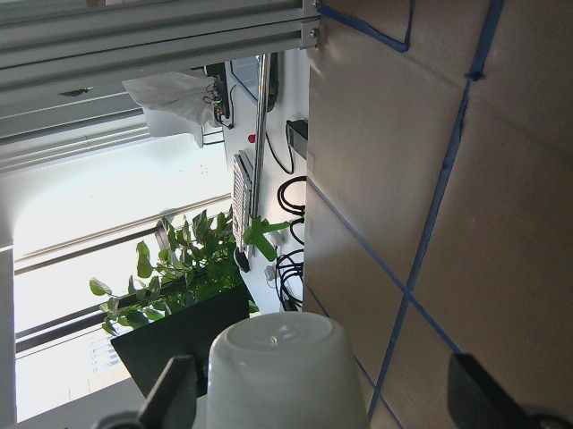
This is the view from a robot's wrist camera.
teleop check: sideways distance from claw to the white cup? In centimeters, please. Left by 1.4 cm.
